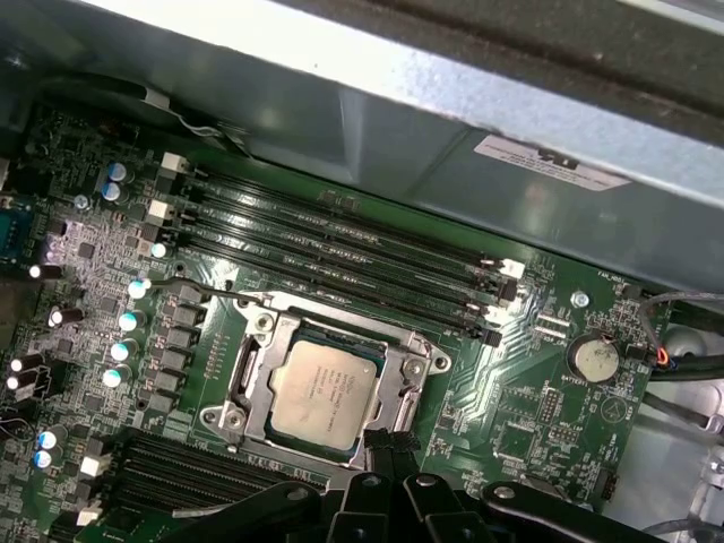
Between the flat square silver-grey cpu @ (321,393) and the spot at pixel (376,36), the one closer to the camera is the spot at pixel (376,36).
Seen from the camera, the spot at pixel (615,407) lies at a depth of 0.208 meters.
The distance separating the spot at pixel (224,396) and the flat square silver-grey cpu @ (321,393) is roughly 0.046 meters.
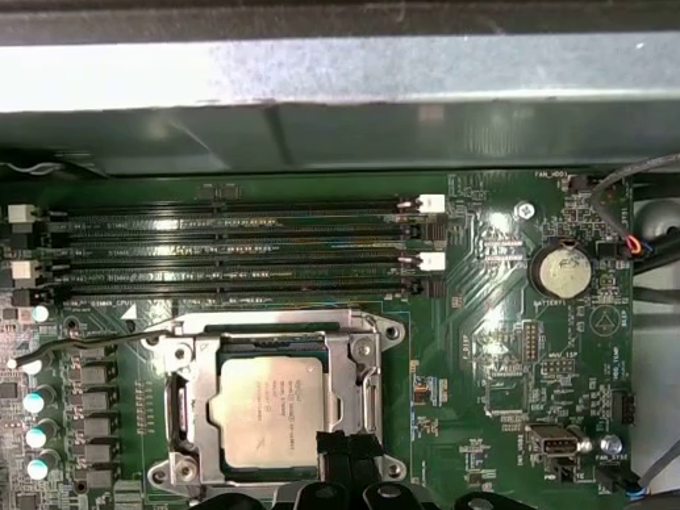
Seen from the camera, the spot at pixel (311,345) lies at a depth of 0.200 meters.
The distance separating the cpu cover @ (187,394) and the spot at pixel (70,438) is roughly 0.054 meters.
